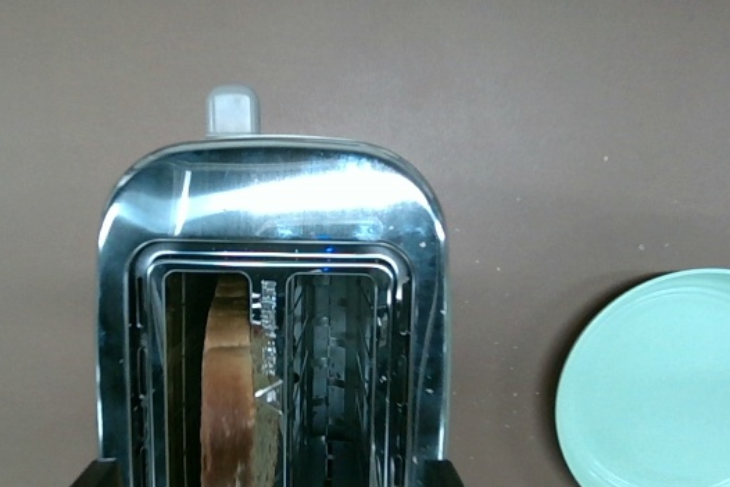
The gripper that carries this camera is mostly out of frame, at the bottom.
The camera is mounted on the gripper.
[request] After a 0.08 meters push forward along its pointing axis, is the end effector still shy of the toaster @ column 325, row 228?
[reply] no
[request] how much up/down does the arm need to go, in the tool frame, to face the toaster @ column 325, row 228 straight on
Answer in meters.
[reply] up: 0.07 meters
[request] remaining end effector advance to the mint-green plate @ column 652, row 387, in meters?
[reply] 0.23 meters
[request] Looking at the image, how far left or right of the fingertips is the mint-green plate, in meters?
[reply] right: 0.27 meters
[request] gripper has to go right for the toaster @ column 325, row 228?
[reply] yes
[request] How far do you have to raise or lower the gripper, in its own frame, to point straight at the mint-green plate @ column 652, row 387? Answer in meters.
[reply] down: 0.05 meters
